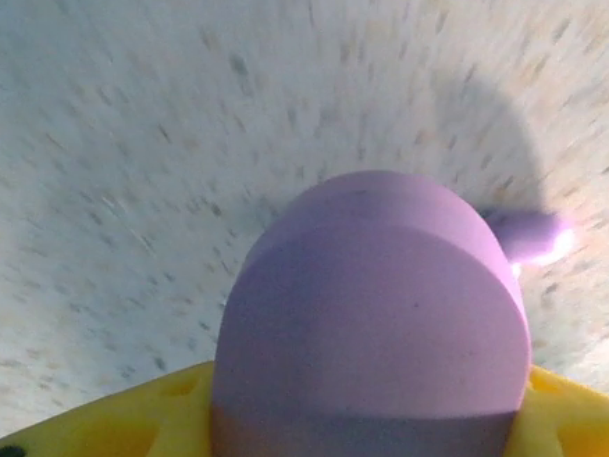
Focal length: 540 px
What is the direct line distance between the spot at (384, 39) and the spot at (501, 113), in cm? 3.6 cm
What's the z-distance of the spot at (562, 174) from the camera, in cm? 13.7 cm
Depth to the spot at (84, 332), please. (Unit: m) 0.180 m
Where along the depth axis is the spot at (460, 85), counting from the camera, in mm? 137 mm
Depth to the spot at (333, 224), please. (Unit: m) 0.063 m
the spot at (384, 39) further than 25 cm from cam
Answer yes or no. no
